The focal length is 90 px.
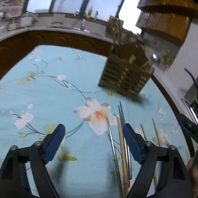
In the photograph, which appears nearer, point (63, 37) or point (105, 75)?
point (105, 75)

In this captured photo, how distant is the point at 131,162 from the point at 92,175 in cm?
9.2

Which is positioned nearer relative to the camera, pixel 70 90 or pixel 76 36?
pixel 70 90

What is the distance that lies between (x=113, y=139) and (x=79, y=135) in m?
0.07

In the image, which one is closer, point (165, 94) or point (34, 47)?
point (165, 94)

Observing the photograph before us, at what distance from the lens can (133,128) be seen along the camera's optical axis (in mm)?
234

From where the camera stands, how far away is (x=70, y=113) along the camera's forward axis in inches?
7.95

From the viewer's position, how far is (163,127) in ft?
0.91

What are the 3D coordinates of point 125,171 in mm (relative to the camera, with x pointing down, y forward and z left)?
(147, 143, -56)

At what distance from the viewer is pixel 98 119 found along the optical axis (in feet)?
0.72

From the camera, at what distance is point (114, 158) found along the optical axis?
0.527 feet

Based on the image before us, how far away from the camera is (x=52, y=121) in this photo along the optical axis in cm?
17.2

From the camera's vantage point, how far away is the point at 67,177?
0.11 metres

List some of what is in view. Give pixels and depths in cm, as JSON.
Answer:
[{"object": "tablecloth", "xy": [52, 94], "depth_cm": 22.0}]

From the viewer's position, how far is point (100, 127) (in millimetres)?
204

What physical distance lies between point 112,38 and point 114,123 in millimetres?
1606

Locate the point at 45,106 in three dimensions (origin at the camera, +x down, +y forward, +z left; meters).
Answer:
(0.017, 0.189, 0.123)

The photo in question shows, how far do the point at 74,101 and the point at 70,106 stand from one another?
0.80 inches
